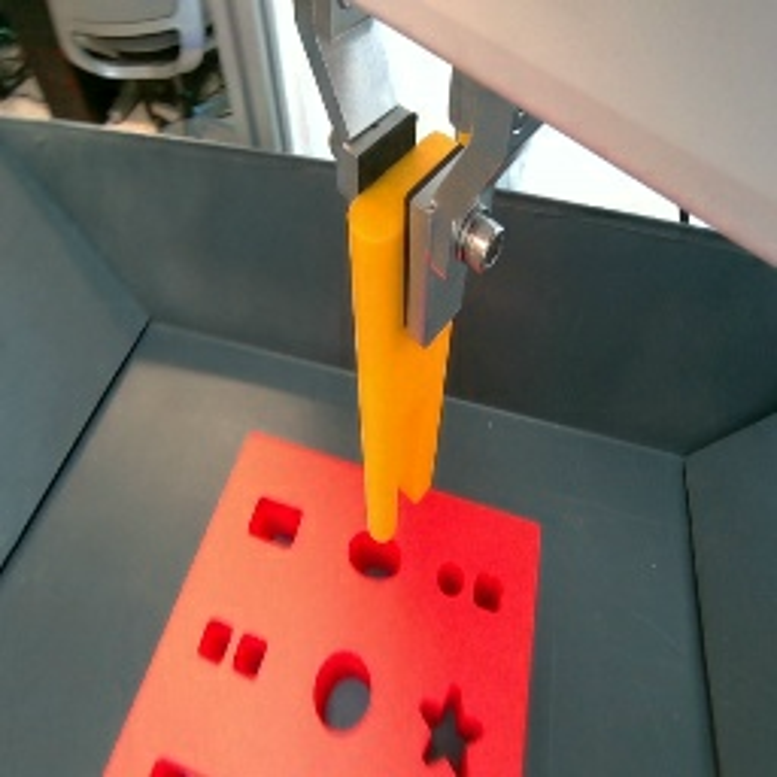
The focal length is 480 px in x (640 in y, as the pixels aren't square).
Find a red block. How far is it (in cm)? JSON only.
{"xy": [283, 599], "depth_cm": 31.5}
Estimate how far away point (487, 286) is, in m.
0.391
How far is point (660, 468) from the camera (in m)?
0.409
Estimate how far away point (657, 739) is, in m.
0.313
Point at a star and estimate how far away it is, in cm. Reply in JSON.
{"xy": [450, 732], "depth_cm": 30.6}
